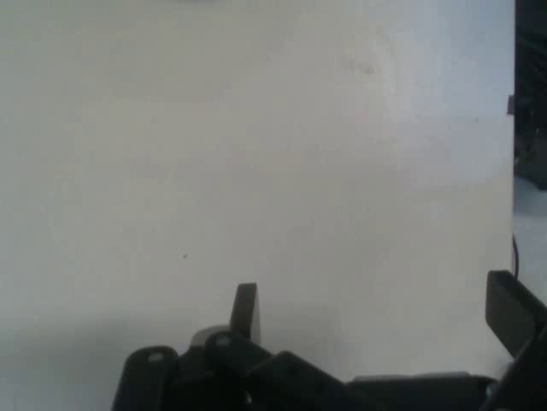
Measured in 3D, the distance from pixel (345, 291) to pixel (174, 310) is 11.4 cm.
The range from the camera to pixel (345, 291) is 34.7 cm.
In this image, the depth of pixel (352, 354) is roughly 34.8 cm.
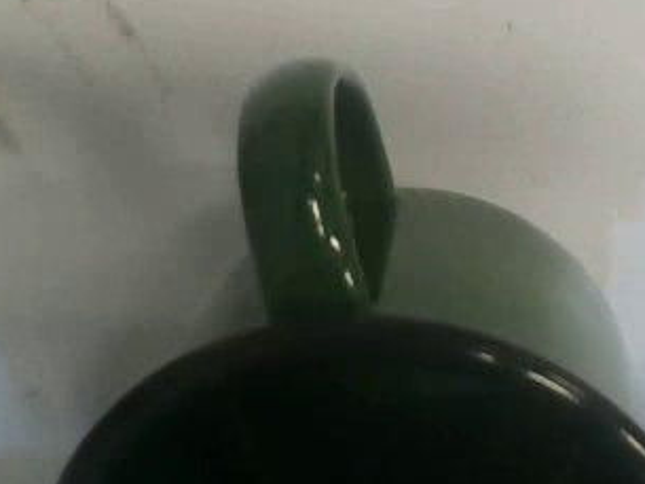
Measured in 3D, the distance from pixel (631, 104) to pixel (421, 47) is 4.3 cm.
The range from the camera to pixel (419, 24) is 25.5 cm.
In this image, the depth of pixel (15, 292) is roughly 27.5 cm.
